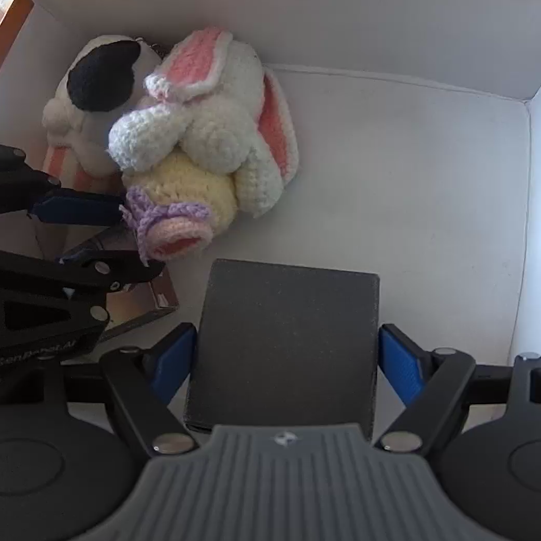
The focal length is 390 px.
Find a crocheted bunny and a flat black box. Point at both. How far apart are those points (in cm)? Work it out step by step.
Crocheted bunny: at (217, 123), depth ≈ 14.8 cm
Flat black box: at (289, 335), depth ≈ 13.0 cm
Gap across the image ≈ 8.4 cm
Depth gap = 14.8 - 13.0 = 1.8 cm
Distance = sqrt(gap across the image^2 + depth gap^2) = sqrt(8.4^2 + 1.8^2) = 8.6 cm
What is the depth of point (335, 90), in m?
0.21
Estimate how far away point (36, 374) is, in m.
0.07
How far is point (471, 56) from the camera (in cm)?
16.0
